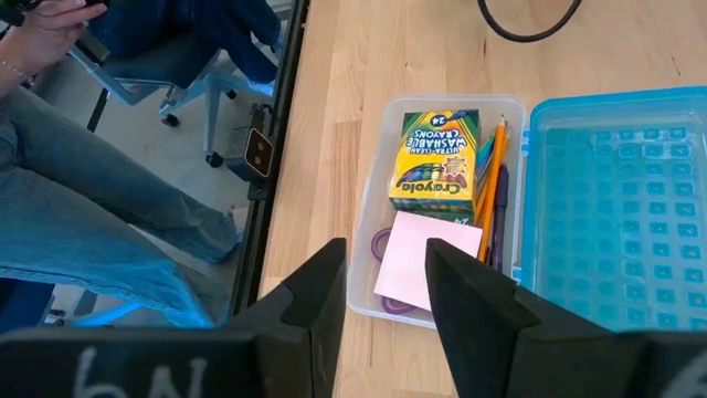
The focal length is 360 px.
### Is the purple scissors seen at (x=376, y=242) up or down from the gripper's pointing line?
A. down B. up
A. down

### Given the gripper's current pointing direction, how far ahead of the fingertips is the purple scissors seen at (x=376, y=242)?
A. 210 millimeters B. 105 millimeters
A. 210 millimeters

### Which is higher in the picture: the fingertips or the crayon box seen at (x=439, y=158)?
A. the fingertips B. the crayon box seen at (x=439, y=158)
B. the crayon box seen at (x=439, y=158)

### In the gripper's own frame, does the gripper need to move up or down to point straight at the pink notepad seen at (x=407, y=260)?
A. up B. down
B. down

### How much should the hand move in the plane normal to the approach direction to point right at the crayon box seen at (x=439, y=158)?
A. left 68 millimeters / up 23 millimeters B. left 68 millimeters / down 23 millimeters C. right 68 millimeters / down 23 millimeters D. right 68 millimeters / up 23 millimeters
C. right 68 millimeters / down 23 millimeters

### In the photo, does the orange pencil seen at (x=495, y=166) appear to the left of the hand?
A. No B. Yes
A. No

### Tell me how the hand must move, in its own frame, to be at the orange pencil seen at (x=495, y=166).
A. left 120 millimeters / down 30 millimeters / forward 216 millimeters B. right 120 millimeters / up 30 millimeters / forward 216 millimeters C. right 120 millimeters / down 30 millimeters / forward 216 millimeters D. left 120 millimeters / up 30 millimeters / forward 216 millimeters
C. right 120 millimeters / down 30 millimeters / forward 216 millimeters

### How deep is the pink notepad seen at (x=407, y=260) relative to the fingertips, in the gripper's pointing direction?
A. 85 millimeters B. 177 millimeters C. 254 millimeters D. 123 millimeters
B. 177 millimeters

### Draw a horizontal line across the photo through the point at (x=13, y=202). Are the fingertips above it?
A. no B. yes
A. no

